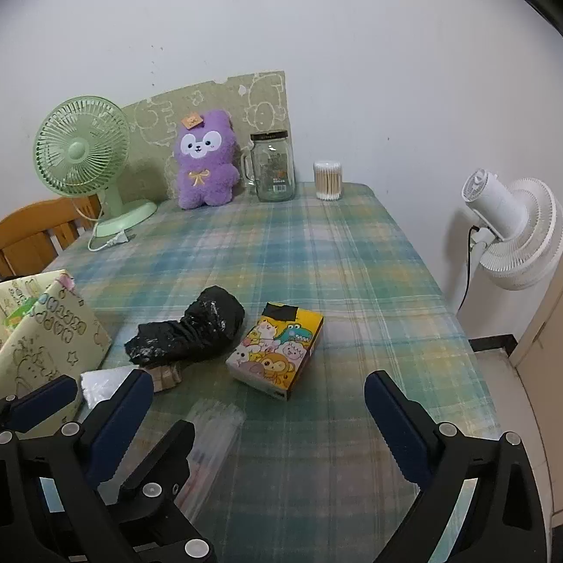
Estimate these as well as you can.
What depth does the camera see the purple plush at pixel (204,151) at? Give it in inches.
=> 18.7 in.
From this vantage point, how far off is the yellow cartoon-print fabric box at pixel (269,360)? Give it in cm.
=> 18.8 cm.
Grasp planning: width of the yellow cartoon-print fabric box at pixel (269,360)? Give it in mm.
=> 51 mm.
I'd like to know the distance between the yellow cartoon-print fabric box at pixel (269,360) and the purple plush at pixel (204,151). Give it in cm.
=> 46.2 cm.
